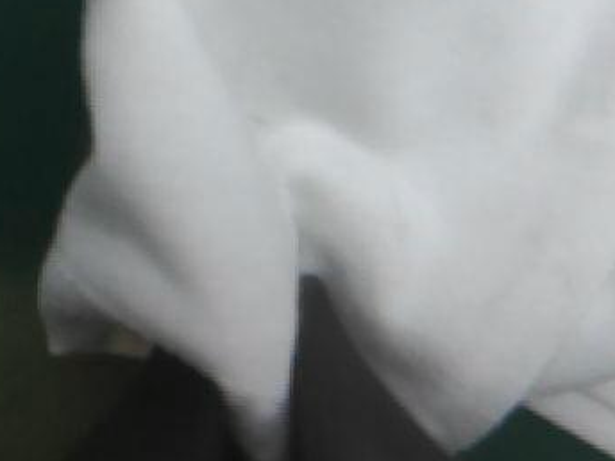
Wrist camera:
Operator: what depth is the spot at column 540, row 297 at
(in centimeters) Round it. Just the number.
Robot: 11
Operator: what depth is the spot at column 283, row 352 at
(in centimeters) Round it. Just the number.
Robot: 10
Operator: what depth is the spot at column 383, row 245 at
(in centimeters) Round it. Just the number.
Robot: 11
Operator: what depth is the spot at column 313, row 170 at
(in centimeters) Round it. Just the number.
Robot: 10
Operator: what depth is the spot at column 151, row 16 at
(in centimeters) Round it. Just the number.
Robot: 9
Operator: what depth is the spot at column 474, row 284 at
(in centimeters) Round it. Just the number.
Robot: 11
